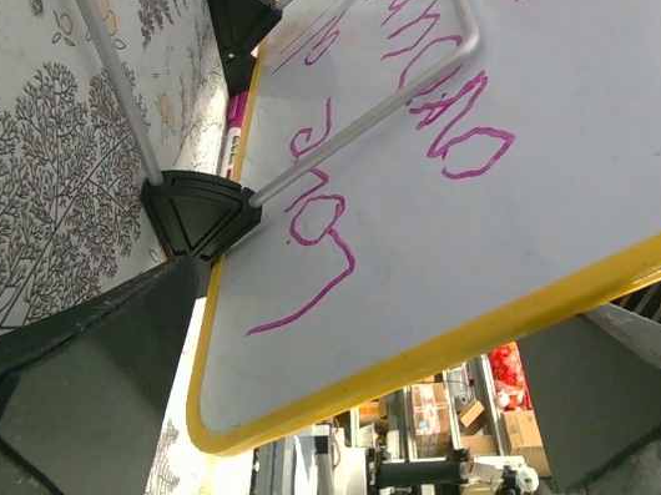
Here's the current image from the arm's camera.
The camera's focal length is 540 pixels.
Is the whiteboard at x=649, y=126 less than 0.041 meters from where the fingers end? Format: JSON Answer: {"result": false}
